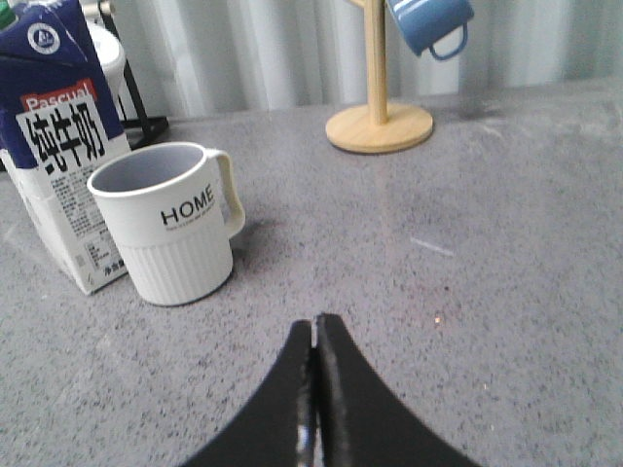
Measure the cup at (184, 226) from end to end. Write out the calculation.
Real size: about 12.1 cm
Edge pixels: (147, 147), (214, 289)
Apparent size = sqrt((214 - 147)^2 + (289 - 147)^2) = 157 px
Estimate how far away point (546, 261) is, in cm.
34.0
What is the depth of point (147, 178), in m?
0.37
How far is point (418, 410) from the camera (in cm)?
25.2
